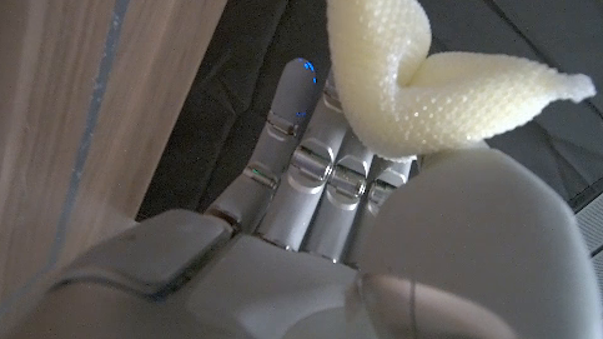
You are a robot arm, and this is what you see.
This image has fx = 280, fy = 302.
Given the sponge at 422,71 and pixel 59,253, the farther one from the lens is pixel 59,253.
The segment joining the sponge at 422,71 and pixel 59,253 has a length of 51.8 centimetres.
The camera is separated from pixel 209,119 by 58.3 centimetres.
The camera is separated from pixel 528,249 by 4.6 centimetres.
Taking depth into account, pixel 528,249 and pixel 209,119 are 58.9 centimetres apart.
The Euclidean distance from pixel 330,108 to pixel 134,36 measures 29.0 centimetres.
